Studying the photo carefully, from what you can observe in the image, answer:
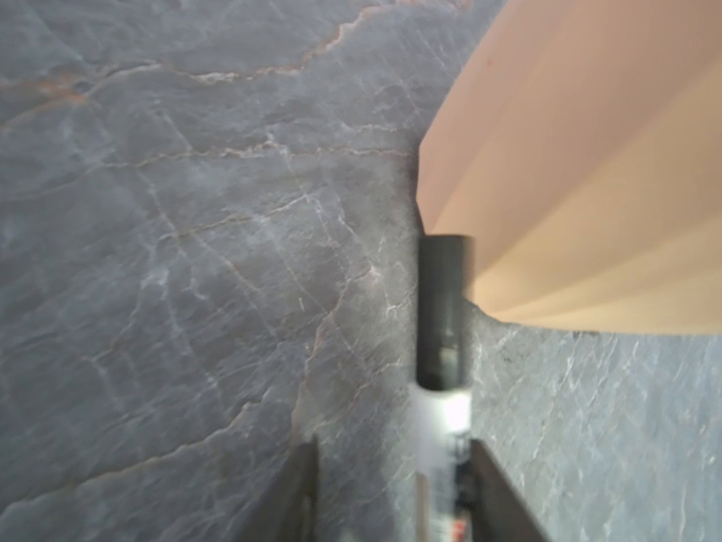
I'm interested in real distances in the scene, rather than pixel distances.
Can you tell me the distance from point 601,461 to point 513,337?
7.8cm

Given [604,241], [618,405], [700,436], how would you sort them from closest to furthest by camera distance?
[604,241] → [618,405] → [700,436]

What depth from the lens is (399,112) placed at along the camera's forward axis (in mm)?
156

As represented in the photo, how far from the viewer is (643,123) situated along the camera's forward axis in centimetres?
6.0

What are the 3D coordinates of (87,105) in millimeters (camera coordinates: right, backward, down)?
(-79, -102, -45)

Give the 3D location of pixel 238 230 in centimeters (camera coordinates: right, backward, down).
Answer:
(-3.9, -11.1, -1.2)

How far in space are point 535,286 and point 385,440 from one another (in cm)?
7.0

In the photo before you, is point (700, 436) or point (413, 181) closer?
point (413, 181)

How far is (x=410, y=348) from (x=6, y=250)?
118mm

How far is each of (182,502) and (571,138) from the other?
0.13 m

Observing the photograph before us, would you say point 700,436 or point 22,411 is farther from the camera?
point 700,436

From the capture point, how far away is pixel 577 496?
14.7 cm

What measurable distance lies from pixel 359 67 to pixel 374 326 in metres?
0.11

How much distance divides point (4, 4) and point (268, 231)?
0.294 ft

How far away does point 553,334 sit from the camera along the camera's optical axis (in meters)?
0.17

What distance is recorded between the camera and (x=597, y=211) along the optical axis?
7.4cm

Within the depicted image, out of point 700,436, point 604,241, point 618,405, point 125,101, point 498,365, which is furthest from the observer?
point 700,436

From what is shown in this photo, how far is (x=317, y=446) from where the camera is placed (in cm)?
10.5

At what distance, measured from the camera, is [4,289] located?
3.32 inches

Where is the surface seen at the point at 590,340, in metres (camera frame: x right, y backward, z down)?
(0.130, -0.178, 0.037)

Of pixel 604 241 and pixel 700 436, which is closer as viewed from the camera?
pixel 604 241

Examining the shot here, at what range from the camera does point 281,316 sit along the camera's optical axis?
11.0 cm

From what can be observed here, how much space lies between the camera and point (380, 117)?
0.492ft
